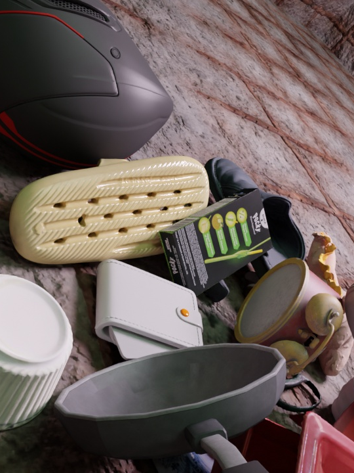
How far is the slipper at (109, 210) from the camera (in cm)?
65.3
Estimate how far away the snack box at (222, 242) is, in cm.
71.2
